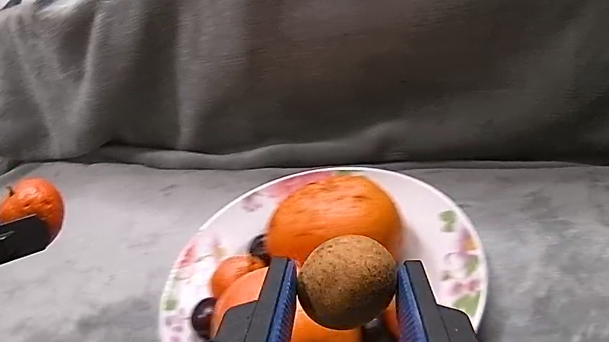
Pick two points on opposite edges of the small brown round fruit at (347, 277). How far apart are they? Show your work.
Actual size ≈ 2.7 cm
Edges: (347, 235), (347, 329)
Apparent size = 329 - 235 = 94 px
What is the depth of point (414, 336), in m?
0.090
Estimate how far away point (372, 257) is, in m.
0.117
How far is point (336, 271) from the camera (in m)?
0.114
